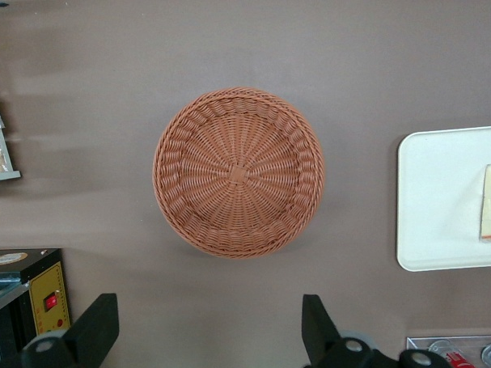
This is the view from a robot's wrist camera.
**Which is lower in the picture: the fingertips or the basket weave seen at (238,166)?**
The fingertips.

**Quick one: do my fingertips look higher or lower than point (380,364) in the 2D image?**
Higher.

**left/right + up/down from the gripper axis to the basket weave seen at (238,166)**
Right by 1.9 cm, up by 4.2 cm.

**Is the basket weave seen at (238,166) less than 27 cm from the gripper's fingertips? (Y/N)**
N.

